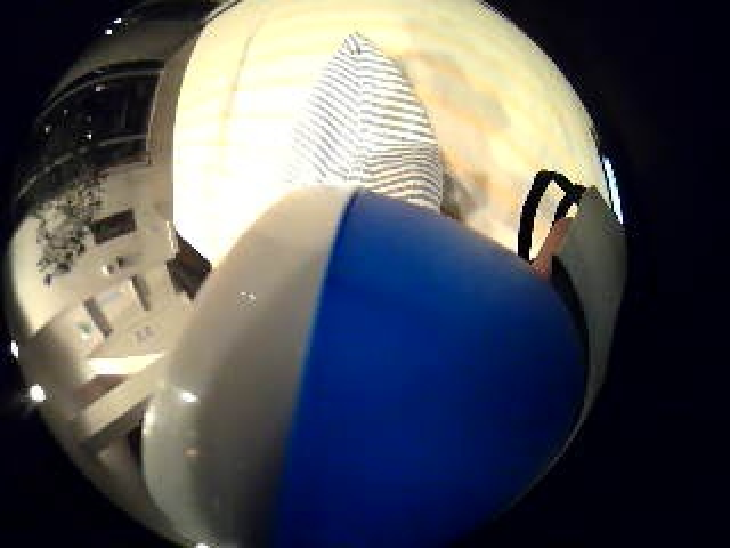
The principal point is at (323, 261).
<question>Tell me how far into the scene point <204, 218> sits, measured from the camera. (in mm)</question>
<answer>Estimated at 443 mm.</answer>
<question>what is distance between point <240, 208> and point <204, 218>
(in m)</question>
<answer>Approximately 0.20 m.</answer>
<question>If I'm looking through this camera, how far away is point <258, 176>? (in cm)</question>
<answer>Close to 29 cm.</answer>
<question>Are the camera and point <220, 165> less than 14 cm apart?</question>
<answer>No</answer>
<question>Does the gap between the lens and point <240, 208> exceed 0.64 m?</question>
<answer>No</answer>
